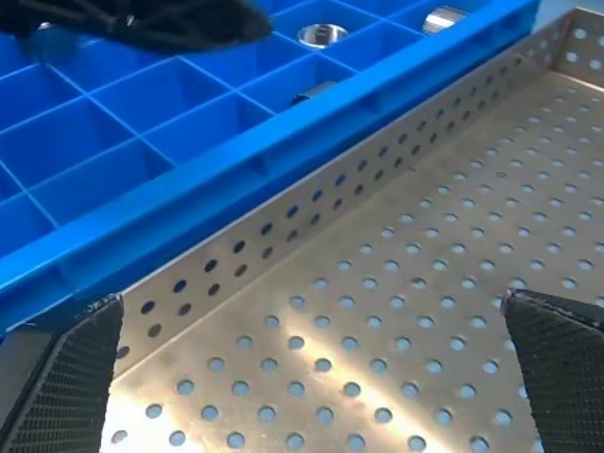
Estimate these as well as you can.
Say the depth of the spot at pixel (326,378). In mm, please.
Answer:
Looks like 224 mm.
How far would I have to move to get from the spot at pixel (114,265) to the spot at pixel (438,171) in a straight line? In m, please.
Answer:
Close to 0.188 m.
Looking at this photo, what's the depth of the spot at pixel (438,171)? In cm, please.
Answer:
Roughly 31.9 cm.
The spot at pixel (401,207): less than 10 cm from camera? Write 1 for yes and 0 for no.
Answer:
0
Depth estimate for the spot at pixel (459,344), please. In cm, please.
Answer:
24.1 cm.
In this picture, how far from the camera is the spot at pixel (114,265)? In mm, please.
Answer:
I'd estimate 211 mm.
